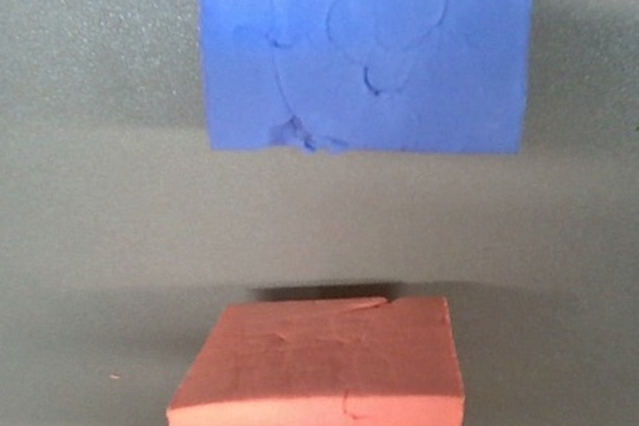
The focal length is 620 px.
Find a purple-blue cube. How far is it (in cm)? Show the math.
Pixel: (369, 31)
Edges: (200, 31), (529, 31)
Size in pixels = 529 - 200 = 329 px
True size ≈ 6.0 cm
Distance = focal length * true size / size in pixels = 620 * 6.0 / 329 = 11.3 cm
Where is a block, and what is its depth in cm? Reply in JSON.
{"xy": [325, 423], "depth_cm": 13.1}
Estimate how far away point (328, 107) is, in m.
0.117
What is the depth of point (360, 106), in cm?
11.8
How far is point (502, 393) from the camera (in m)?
0.210
